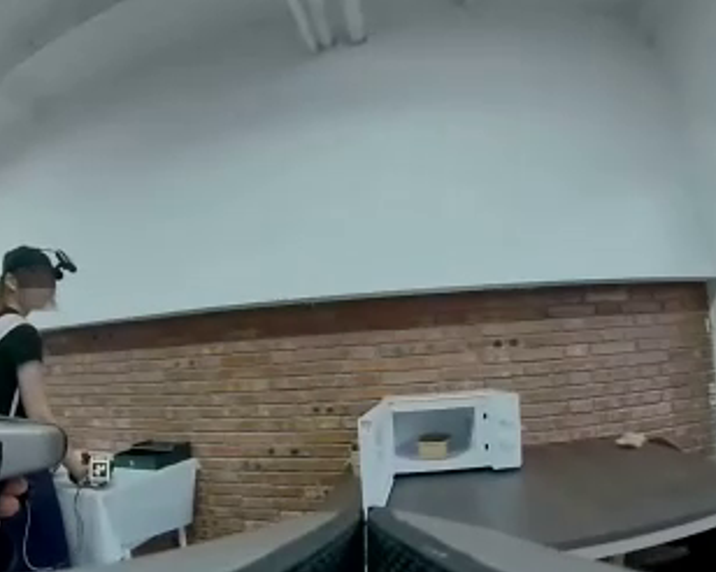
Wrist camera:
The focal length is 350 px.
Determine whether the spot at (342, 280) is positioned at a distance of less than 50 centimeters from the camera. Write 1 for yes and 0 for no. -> 0
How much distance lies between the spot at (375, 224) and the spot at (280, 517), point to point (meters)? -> 1.289 meters
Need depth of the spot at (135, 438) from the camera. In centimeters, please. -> 144.2 centimeters
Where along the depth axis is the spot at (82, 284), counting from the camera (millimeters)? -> 1528 millimeters
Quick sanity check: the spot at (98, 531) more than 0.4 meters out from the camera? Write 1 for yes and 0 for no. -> 1
